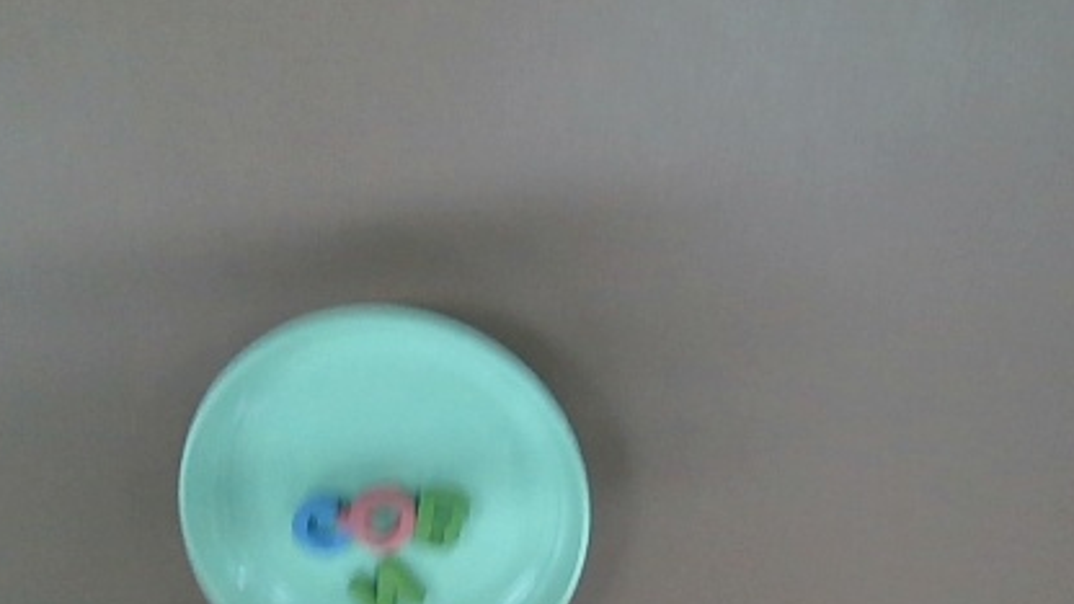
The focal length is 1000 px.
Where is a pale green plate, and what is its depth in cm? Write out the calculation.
Location: (357, 396)
Opposite edges: (182, 505), (587, 505)
Span in pixels = 587 - 182 = 405 px
Actual span ≈ 19.7 cm
Distance = focal length × actual span / span in pixels = 1000 × 19.7 / 405 = 48.6 cm
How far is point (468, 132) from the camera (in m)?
0.450
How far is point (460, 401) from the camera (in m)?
0.482
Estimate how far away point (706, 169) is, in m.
0.451
